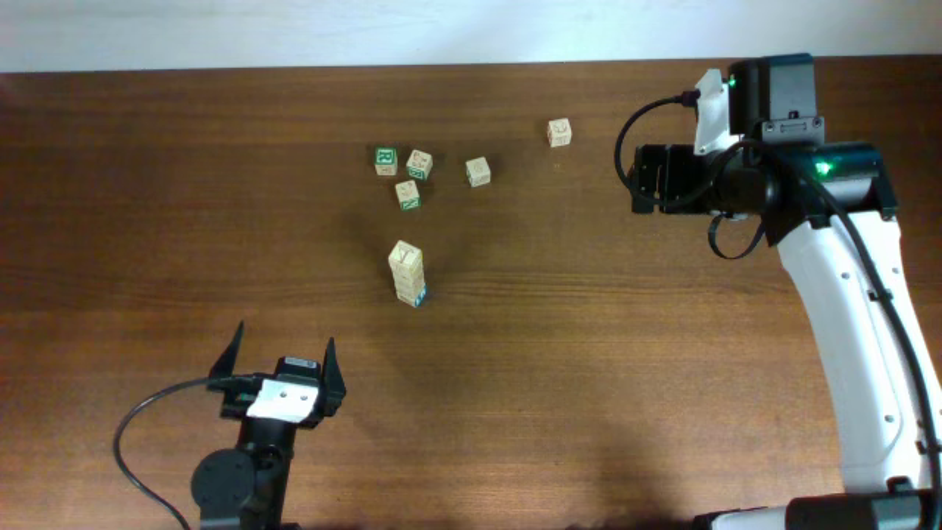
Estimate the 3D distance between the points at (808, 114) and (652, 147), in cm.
15.9
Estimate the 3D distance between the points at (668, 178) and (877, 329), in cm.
25.4
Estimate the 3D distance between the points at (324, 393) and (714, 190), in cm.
45.5
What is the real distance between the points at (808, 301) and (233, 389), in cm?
53.4
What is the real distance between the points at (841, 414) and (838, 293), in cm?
8.3
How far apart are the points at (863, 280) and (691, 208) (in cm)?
22.1
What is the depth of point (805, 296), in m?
0.483
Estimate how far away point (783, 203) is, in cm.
48.1
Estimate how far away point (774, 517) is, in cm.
56.3
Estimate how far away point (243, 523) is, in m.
0.586
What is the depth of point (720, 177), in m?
0.592
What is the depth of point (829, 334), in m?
0.459
